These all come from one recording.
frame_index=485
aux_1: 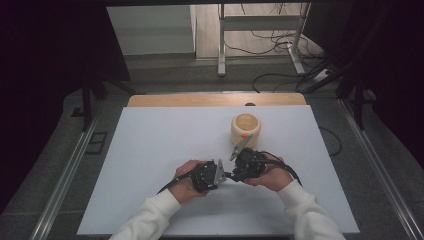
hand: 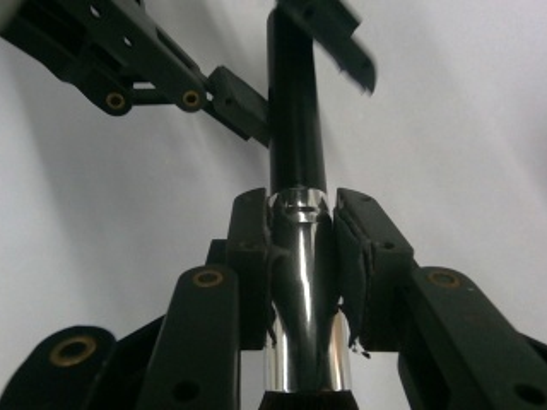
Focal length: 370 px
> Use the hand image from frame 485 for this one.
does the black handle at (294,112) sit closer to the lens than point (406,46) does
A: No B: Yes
B
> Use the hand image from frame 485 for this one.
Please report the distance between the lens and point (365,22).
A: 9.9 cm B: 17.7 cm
B
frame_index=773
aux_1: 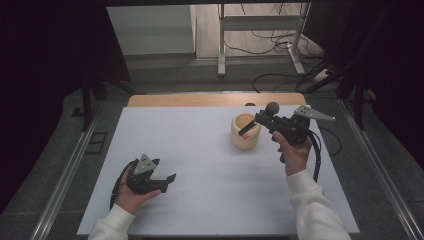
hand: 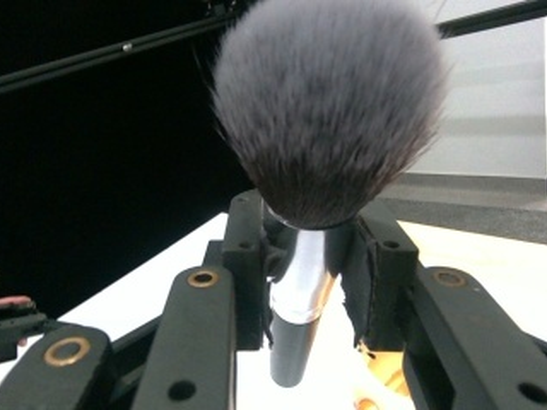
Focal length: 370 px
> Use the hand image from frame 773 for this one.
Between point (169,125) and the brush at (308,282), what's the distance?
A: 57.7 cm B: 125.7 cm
B
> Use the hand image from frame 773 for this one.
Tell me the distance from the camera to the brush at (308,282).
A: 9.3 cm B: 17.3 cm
A
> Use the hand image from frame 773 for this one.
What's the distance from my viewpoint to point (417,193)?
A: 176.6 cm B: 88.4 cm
A
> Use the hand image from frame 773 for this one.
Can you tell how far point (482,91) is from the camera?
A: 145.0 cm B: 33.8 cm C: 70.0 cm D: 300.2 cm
A
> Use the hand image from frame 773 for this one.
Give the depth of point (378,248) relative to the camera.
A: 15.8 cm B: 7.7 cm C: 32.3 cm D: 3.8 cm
B
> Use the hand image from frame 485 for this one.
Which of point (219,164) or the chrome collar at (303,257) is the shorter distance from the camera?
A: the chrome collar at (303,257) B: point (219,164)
A
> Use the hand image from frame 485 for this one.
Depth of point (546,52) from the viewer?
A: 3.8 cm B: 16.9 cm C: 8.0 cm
B
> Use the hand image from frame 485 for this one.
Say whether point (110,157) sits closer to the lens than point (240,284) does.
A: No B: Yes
A
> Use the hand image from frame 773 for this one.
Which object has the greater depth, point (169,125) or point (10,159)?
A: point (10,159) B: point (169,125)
B
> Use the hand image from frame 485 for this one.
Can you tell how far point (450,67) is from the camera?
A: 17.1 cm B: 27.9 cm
A
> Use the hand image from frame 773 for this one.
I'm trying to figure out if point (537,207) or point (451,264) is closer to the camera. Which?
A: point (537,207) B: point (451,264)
B
